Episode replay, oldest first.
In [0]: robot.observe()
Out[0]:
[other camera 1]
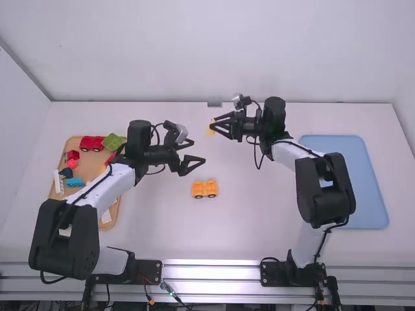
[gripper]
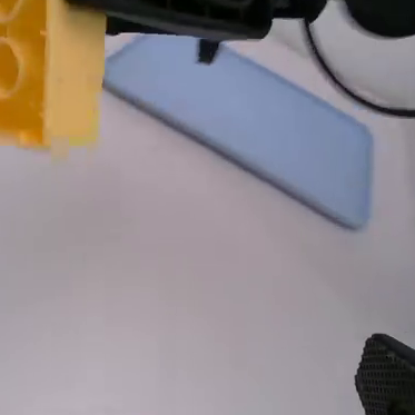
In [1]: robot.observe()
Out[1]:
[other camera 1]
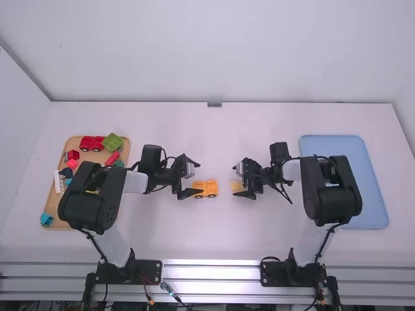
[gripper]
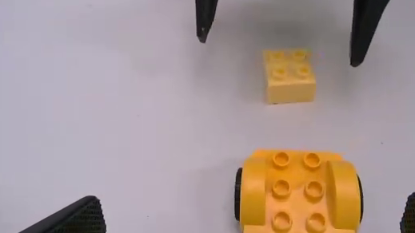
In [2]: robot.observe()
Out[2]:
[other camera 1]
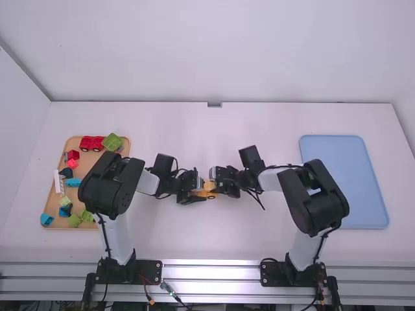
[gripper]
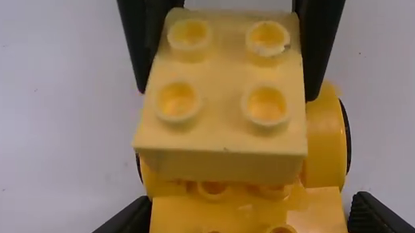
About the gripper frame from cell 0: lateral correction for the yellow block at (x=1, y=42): 3.1 cm to the left
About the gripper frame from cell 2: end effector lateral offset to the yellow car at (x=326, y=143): 1.9 cm to the right
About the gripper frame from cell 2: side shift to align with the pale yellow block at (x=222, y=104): 0.7 cm to the left
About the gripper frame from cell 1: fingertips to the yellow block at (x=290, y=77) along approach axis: 12.2 cm
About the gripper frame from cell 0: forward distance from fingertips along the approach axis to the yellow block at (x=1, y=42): 2.6 cm
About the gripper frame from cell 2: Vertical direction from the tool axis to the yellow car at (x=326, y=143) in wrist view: up
